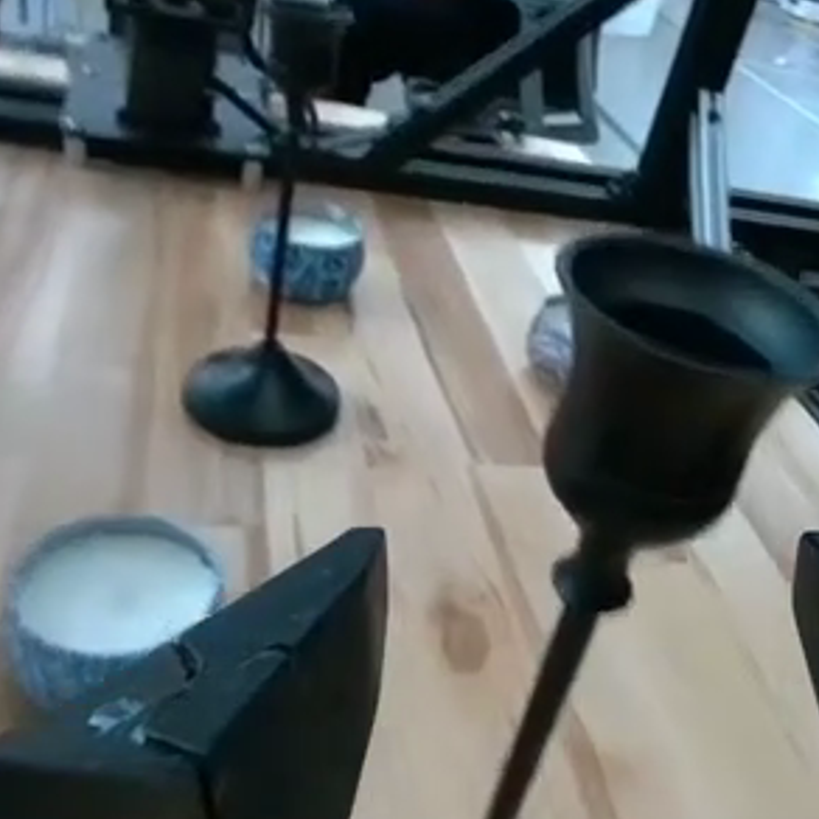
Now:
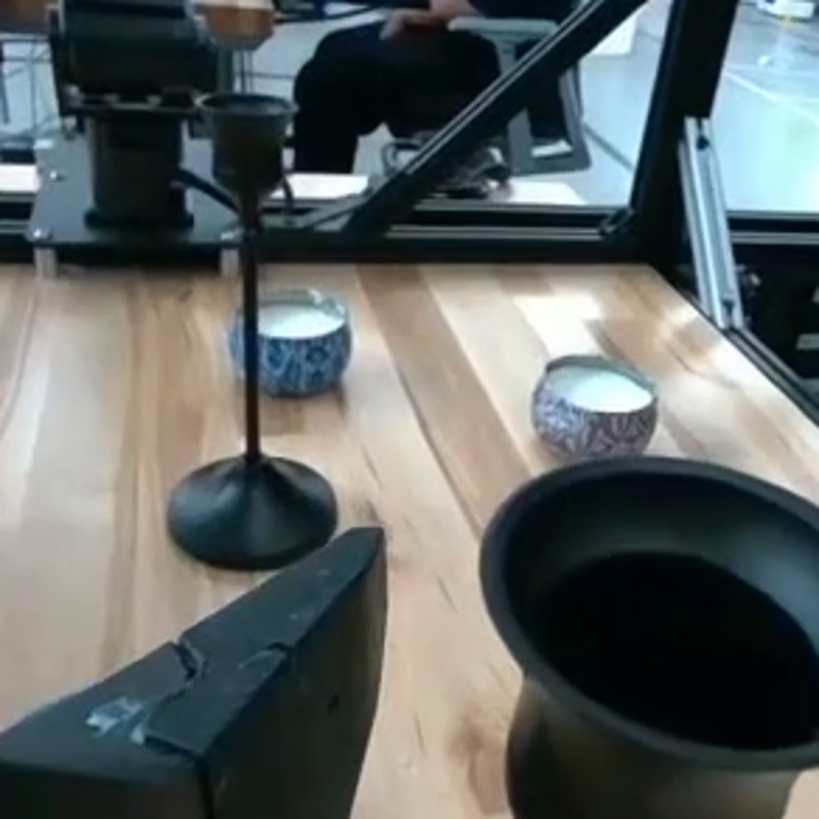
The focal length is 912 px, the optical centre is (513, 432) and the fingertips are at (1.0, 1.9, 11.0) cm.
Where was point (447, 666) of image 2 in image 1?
[432, 547]
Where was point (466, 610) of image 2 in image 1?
[455, 503]
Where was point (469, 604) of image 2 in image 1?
[458, 499]
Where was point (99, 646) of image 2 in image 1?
[114, 497]
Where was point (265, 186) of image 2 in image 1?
[312, 91]
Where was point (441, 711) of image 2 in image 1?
[423, 583]
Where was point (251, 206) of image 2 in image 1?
[296, 109]
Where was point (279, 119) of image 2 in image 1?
[335, 25]
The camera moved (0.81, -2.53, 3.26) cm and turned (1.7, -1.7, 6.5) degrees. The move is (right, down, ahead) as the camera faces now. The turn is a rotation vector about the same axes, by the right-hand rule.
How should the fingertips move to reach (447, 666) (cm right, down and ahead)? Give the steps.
Same point in image 1: (432, 547)
Lens distortion: small
Without the rotation = (432, 547) rotated by (-1.7, 1.7, -6.5) degrees = (474, 581)
Disparity in y = 581 - 666 = -85 px
Pixels from centre = 581 - 432 = 149 px
Depth = (focal length · move down - pixels from centre · move ahead) / disparity = (912 · (-2.53) - 149 · 3.26) / (-85) = (-2307.36 - 485.74) / (-85) = -2793.1 / (-85) = 32.9 cm
Right of the camera = (x - centre x) · depth / focal length = (447 - 513) · 32.9 / 912 = -2.4 cm
Down from the camera = (y - centre y) · depth / focal length = (666 - 432) · 32.9 / 912 = 8.4 cm
Offset = (right, down, depth) - fingertips = (-2.4, 8.4, 32.9) - (1.0, 1.9, 11.0) = (-3.4, 6.5, 21.9) cm
Would closing now pinch that exact spot? no
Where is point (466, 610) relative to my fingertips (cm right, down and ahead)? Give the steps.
Same point in image 1: (455, 503)
Lens distortion: small
Without the rotation = (455, 503) rotated by (-1.7, 1.7, -6.5) degrees = (492, 535)
Disparity in y = 535 - 610 = -75 px
Pixels from centre = 535 - 432 = 103 px
Depth = (focal length · move down - pixels from centre · move ahead) / disparity = (912 · (-2.53) - 103 · 3.26) / (-75) = (-2307.36 - 335.78) / (-75) = -2643.14 / (-75) = 35.2 cm
Right of the camera = (x - centre x) · depth / focal length = (466 - 513) · 35.2 / 912 = -1.8 cm
Down from the camera = (y - centre y) · depth / focal length = (610 - 432) · 35.2 / 912 = 6.9 cm
Offset = (right, down, depth) - fingertips = (-1.8, 6.9, 35.2) - (1.0, 1.9, 11.0) = (-2.8, 5.0, 24.2) cm
Would closing now pinch that exact spot? no
